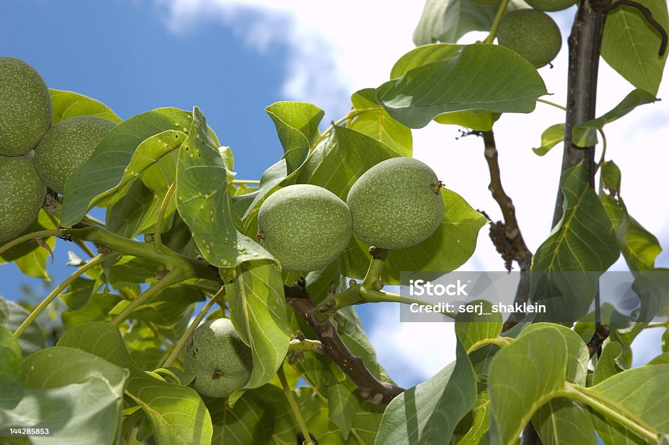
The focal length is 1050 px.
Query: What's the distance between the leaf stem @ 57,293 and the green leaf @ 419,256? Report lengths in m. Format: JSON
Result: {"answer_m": 0.186}
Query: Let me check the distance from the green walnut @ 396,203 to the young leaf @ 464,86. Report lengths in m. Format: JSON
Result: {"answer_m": 0.083}
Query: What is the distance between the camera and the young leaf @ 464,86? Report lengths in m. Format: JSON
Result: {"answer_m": 0.521}
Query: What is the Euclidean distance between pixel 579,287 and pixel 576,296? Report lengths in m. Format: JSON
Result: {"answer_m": 0.006}
